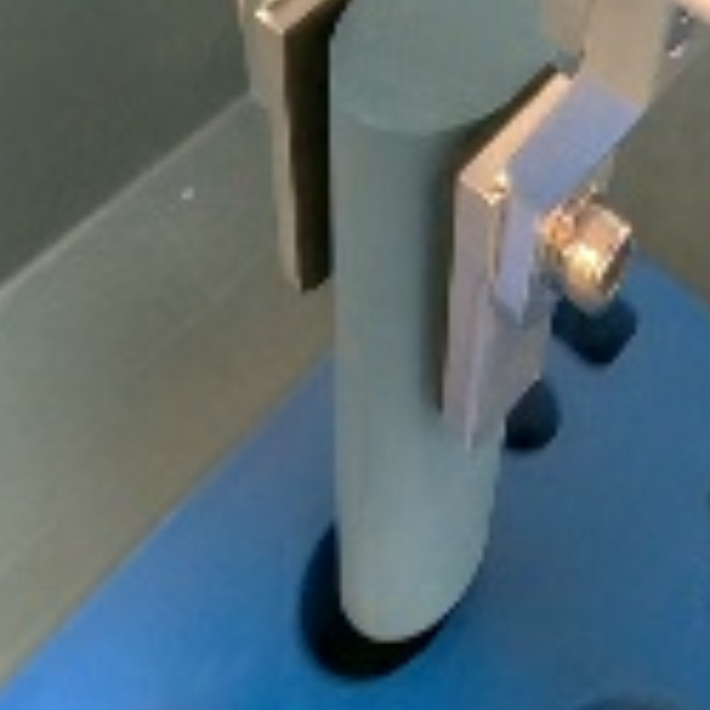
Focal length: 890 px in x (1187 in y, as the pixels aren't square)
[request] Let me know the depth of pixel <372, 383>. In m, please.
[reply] About 0.148 m
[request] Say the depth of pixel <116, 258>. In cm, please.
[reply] About 31.9 cm
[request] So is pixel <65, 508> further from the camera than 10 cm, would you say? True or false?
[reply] True
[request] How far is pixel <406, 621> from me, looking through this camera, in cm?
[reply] About 18.4 cm
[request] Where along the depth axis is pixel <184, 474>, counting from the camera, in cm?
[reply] About 27.1 cm
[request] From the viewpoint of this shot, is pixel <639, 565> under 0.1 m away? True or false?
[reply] False
